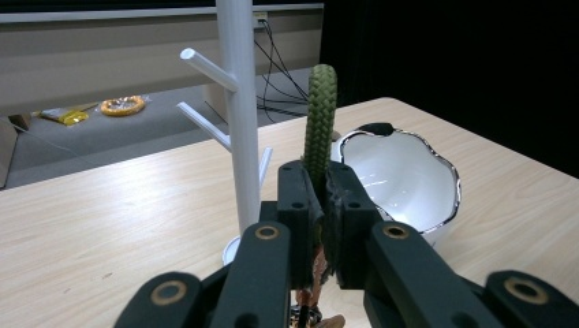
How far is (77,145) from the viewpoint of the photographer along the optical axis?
1599 mm

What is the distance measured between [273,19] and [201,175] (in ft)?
4.83

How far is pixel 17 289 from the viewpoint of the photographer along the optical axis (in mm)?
265

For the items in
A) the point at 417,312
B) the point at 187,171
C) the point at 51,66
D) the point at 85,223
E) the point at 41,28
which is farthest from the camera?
the point at 51,66

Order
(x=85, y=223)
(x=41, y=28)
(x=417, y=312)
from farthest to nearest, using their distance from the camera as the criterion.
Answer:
(x=41, y=28), (x=85, y=223), (x=417, y=312)

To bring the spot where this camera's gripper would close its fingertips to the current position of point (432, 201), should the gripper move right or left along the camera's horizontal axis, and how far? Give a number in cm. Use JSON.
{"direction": "right", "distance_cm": 14.0}

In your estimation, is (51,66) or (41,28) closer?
(41,28)

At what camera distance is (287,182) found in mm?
92

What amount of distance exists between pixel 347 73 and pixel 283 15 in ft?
1.81

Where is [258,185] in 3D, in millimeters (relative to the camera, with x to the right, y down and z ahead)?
(-24, 17, 236)

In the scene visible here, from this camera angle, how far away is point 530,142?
912 millimetres

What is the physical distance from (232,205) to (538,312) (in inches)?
13.39

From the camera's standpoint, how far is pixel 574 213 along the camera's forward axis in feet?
1.26

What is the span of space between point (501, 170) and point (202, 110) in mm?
1902

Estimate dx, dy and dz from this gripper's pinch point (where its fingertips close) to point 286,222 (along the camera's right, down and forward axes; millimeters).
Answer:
(-10, 8, -36)

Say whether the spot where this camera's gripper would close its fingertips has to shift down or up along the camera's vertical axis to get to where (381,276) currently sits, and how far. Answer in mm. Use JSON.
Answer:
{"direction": "down", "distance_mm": 17}

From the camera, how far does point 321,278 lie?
0.336ft

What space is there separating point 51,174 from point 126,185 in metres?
1.34

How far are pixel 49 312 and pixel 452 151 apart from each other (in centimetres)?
56.4

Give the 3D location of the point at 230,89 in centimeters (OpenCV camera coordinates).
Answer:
(-3.7, -4.6, 18.2)

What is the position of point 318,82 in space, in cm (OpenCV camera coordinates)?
(0.9, -2.5, 9.2)

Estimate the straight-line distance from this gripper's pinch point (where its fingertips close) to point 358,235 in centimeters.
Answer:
3.7

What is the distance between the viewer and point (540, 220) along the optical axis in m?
0.37

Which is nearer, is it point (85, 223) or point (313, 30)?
point (85, 223)

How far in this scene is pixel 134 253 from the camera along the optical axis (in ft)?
0.99

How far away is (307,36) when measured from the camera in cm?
183.4
